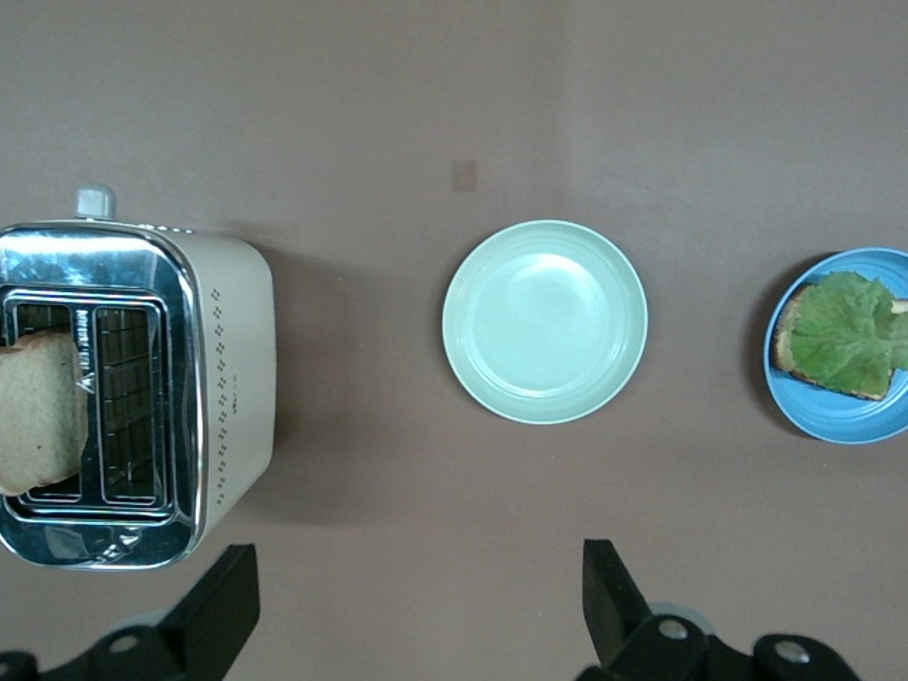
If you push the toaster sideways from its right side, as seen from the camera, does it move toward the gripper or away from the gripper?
away from the gripper
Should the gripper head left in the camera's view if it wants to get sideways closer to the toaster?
yes
